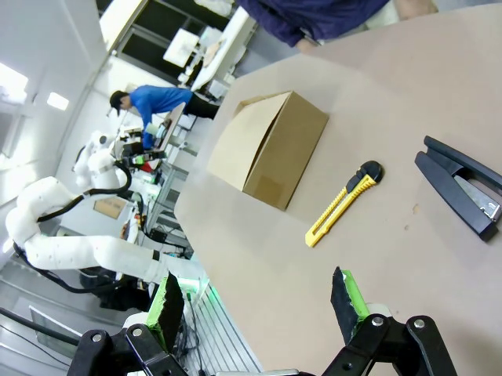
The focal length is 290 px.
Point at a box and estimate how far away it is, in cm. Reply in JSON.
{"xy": [262, 152], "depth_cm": 45.2}
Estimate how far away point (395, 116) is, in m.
0.342
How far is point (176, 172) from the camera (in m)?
2.542
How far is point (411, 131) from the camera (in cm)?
31.0
